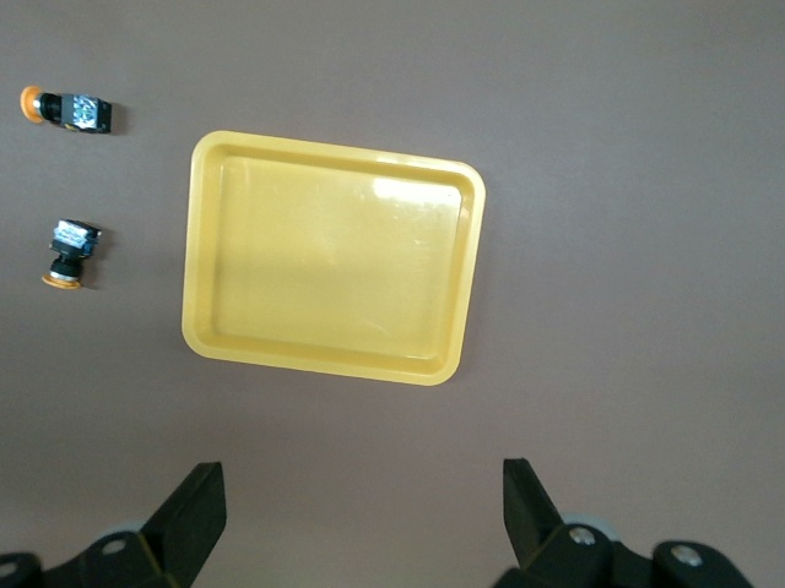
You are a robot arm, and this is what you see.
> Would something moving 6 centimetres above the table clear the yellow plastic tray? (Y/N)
Y
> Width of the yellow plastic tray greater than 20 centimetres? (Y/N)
Y
